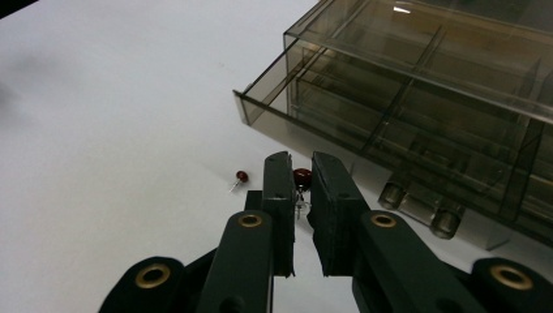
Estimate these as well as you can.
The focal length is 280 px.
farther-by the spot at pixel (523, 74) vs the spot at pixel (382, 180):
7.8cm
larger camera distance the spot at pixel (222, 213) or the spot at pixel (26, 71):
the spot at pixel (26, 71)
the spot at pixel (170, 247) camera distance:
21.5cm
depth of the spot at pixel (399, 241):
6.2cm
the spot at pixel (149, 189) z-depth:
24.6cm
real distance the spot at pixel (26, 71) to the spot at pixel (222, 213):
34.0cm
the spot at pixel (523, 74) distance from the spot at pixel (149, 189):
31.4cm
